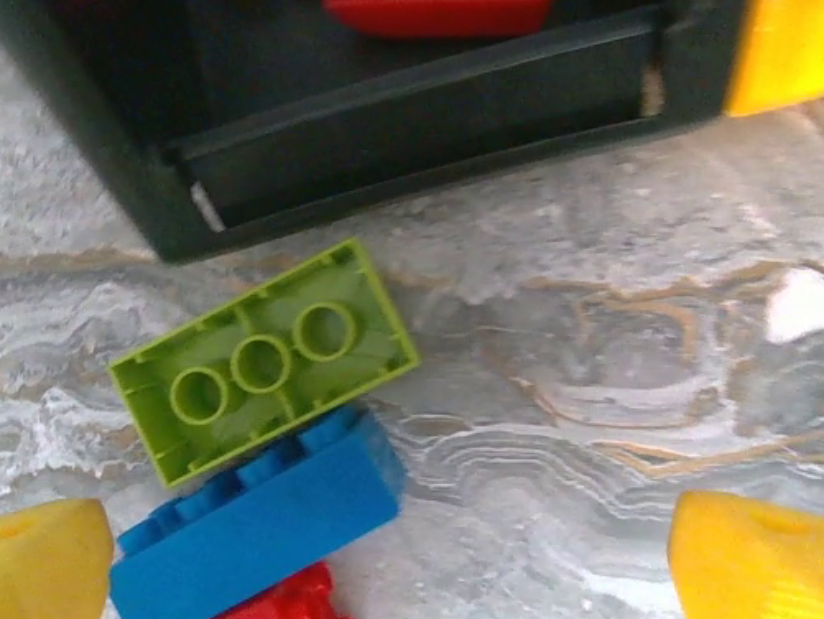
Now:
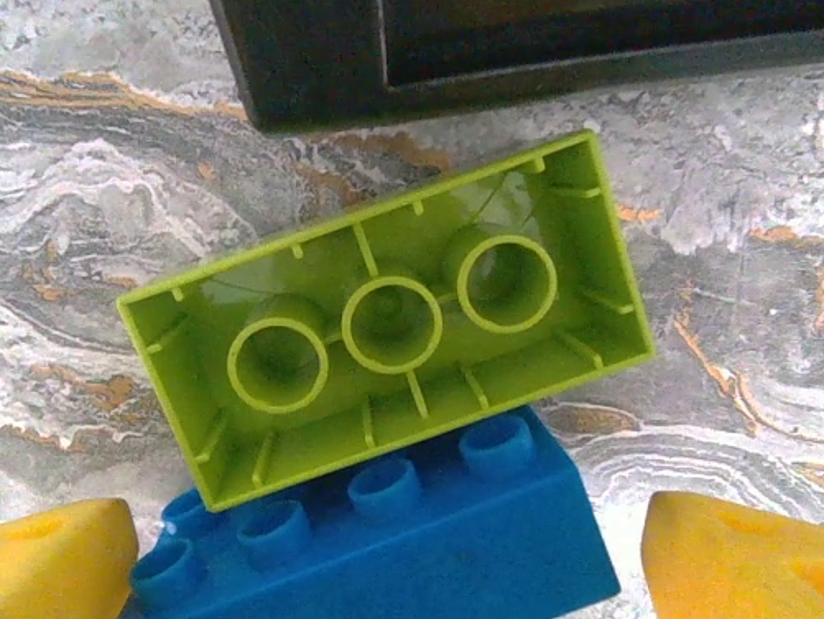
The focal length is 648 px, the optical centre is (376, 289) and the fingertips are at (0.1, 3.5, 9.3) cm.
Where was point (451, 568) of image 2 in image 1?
[291, 503]
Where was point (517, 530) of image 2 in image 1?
[325, 476]
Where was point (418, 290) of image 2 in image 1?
[273, 341]
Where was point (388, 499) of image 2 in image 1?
[256, 467]
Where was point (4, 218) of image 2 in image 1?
[58, 335]
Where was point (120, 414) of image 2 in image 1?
[130, 451]
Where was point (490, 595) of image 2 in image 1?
[315, 518]
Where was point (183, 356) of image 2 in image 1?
[153, 400]
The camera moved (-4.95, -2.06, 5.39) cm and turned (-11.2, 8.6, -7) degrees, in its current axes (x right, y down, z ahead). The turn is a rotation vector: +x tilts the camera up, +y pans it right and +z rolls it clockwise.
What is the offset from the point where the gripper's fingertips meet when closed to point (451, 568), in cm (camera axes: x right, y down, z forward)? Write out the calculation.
In image 1: (291, 503)
Lens distortion: small
With the camera's turn undone = (291, 503) rotated by (11.2, -8.6, 7) degrees = (177, 357)
Parallax in x = 177 - 451 = -274 px
Pixels from centre = 177 - 376 = -199 px
Depth = (focal length × move right - pixels from centre × move ahead) / parallax = (648 × (-4.95) - (-199) × 5.39) / (-274) = (-3207.6 - (-1072.61)) / (-274) = -2134.99 / (-274) = 7.8 cm
Right of the camera = (x - centre x) × depth / focal length = (451 - 376) × 7.8 / 648 = 0.9 cm
Down from the camera = (y - centre y) × depth / focal length = (568 - 289) × 7.8 / 648 = 3.4 cm
Offset = (right, down, depth) - fingertips = (0.9, 3.4, 7.8) - (0.1, 3.5, 9.3) = (0.8, -0.1, -1.5) cm
Between the fingers? yes
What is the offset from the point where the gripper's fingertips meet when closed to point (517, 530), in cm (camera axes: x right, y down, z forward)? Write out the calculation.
In image 1: (325, 476)
Lens distortion: small
With the camera's turn undone = (325, 476) rotated by (11.2, -8.6, 7) degrees = (214, 334)
Parallax in x = 214 - 517 = -303 px
Pixels from centre = 214 - 376 = -162 px
Depth = (focal length × move right - pixels from centre × move ahead) / parallax = (648 × (-4.95) - (-162) × 5.39) / (-303) = (-3207.6 - (-873.18)) / (-303) = -2334.42 / (-303) = 7.7 cm
Right of the camera = (x - centre x) × depth / focal length = (517 - 376) × 7.7 / 648 = 1.7 cm
Down from the camera = (y - centre y) × depth / focal length = (530 - 289) × 7.7 / 648 = 2.9 cm
Offset = (right, down, depth) - fingertips = (1.7, 2.9, 7.7) - (0.1, 3.5, 9.3) = (1.6, -0.6, -1.6) cm
Between the fingers? maybe
